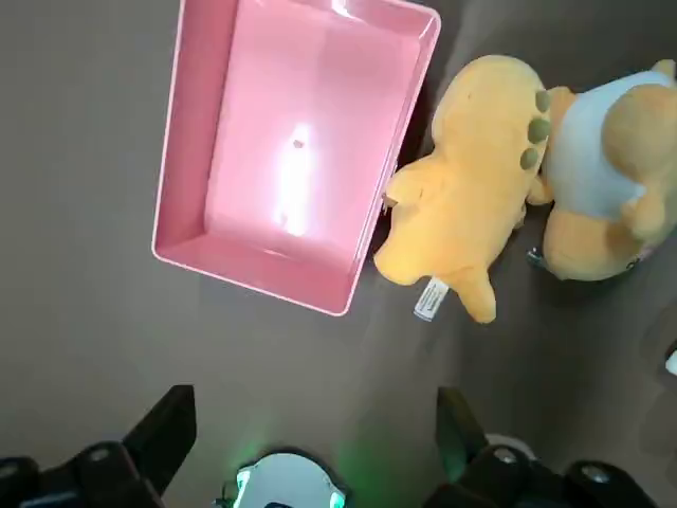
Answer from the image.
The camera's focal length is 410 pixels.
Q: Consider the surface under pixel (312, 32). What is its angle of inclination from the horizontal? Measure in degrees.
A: about 0°
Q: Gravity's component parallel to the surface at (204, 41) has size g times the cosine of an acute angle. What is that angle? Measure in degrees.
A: about 5°
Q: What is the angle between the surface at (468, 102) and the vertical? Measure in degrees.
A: about 49°
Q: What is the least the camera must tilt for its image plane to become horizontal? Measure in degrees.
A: about 20°
